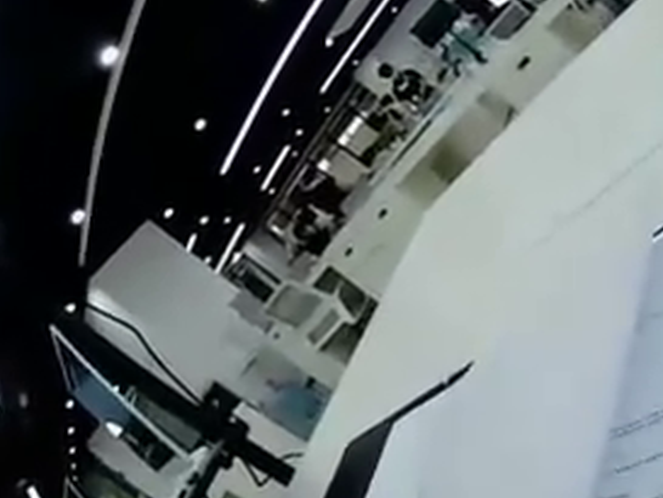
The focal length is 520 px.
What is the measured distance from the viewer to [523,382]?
0.302 meters

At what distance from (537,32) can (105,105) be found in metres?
2.764

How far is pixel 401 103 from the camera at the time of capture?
18.318 feet

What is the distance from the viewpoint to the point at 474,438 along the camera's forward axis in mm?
312

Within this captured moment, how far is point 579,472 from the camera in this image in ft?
0.650

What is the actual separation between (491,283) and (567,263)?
0.126 m

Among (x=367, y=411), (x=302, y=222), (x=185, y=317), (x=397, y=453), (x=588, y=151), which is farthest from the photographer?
(x=302, y=222)

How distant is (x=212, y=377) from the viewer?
434.1 centimetres

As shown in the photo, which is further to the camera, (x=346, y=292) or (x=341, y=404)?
(x=346, y=292)

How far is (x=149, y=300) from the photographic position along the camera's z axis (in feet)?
15.187

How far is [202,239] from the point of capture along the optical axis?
5605 mm

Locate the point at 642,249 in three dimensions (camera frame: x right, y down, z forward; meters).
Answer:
(0.192, -0.004, 0.278)

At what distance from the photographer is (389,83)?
5.653m

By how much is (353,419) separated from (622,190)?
0.420 m

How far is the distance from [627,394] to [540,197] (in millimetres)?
372

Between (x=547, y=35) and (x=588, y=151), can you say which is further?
(x=547, y=35)

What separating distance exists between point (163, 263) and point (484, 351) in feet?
15.962

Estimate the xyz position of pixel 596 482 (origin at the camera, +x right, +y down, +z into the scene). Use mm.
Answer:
(113, 100, 184)

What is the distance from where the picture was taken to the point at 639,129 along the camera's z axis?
40.6 centimetres

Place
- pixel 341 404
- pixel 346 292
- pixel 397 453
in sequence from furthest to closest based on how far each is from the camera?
pixel 346 292, pixel 341 404, pixel 397 453

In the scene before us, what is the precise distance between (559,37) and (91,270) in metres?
4.661

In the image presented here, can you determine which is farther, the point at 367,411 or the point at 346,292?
the point at 346,292

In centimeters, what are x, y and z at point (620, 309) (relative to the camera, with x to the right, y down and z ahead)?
(16.3, 3.2, 25.7)
